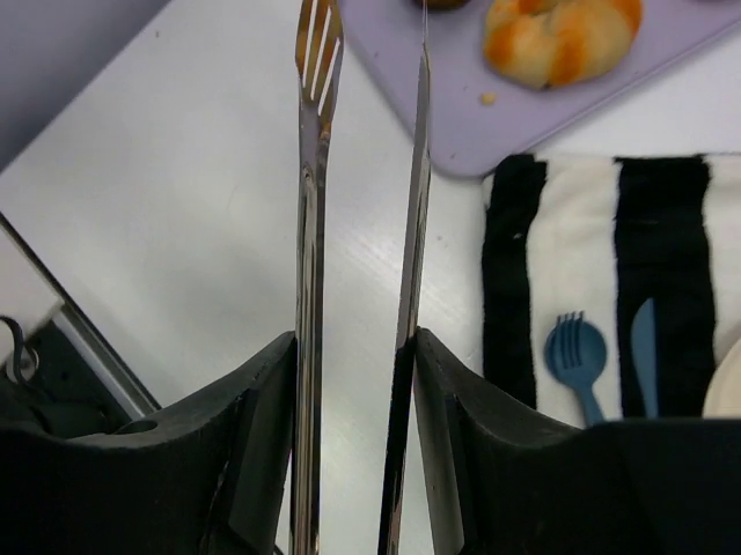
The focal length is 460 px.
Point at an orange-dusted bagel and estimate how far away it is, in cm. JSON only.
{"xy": [544, 43], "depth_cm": 31.5}
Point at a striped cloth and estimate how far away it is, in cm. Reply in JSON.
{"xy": [595, 236], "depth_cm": 30.7}
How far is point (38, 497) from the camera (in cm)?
3.5
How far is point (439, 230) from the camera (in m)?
0.337
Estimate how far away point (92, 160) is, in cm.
40.9
